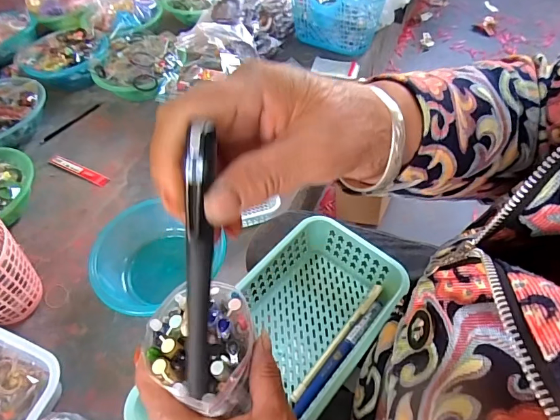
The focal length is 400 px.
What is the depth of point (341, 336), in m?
0.389
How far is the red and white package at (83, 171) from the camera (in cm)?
91.5
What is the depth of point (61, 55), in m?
1.051
